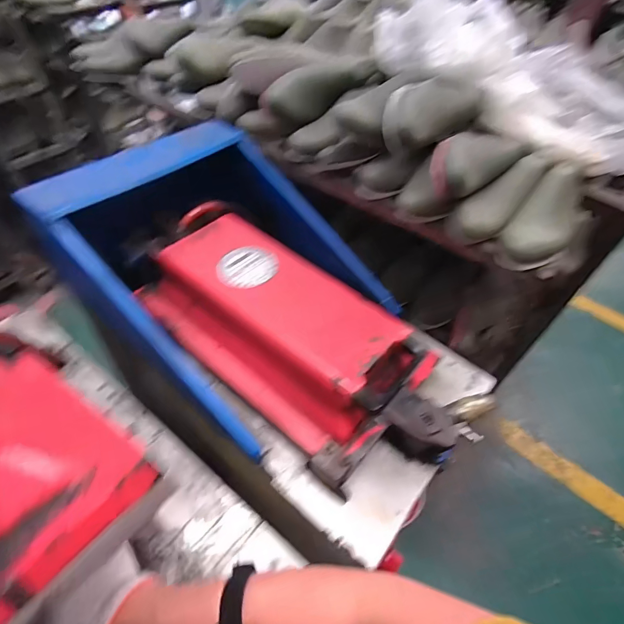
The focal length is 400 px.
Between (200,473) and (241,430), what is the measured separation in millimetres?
90

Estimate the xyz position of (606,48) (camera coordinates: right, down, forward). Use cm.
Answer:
(94.1, -84.1, 127.3)

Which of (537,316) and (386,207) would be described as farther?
(537,316)

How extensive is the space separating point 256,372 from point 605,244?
2.409ft

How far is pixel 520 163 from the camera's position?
0.681 metres

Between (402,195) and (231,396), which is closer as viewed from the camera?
(231,396)

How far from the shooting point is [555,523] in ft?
4.418

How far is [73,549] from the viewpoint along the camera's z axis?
237mm

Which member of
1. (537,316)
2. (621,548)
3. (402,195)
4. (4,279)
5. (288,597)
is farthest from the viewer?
(4,279)

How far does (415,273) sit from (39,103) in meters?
1.748

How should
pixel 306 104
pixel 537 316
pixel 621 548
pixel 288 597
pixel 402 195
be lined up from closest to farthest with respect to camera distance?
pixel 288 597
pixel 402 195
pixel 306 104
pixel 537 316
pixel 621 548

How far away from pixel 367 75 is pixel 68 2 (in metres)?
1.415

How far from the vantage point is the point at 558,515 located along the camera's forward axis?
1.374 meters

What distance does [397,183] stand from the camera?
2.342ft

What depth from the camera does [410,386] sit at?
0.655m

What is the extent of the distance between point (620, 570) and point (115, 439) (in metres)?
1.760

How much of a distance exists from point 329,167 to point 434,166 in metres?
0.221

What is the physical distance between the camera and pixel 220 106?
0.828m

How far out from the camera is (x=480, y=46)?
0.684m

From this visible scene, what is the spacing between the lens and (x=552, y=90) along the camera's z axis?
0.748 m

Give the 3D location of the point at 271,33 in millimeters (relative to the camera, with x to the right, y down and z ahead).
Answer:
(-105, -730, 1062)

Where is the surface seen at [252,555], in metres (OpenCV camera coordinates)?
(-0.077, 0.319, 0.512)

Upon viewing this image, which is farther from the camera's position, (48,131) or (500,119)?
(48,131)
